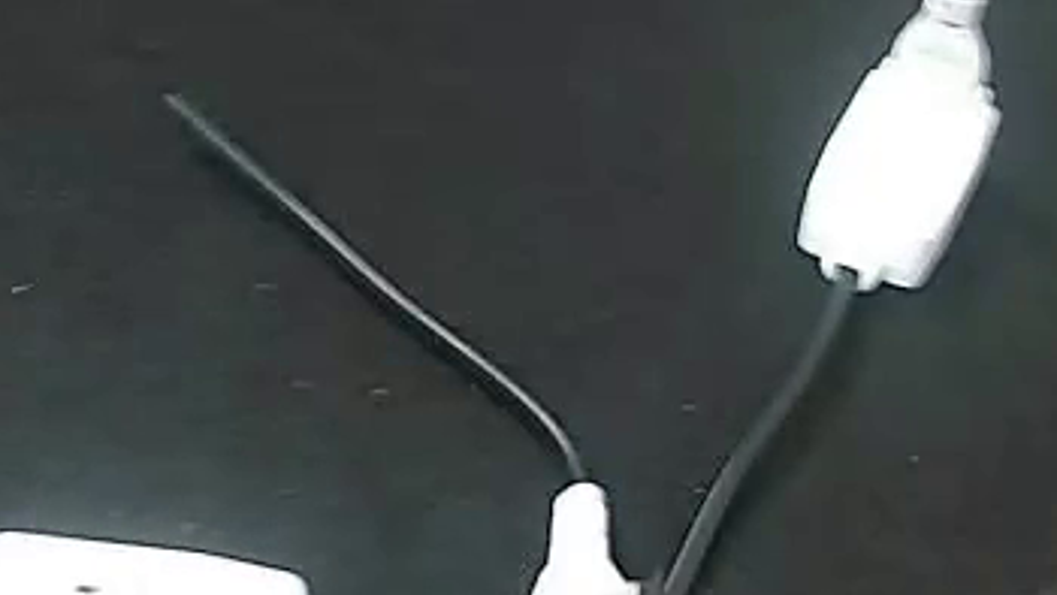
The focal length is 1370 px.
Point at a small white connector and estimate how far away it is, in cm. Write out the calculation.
Position in the image: (904, 152)
Endpoints: (860, 91), (987, 155)
Span in pixels = sqrt((987 - 860)**2 + (155 - 91)**2) = 142 px
Physical span ~ 3.0 cm
Distance = focal length * physical span / span in pixels = 1370 * 3.0 / 142 = 28.9 cm
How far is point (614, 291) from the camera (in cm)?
27.9
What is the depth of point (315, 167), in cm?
28.8
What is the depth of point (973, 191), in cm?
31.2
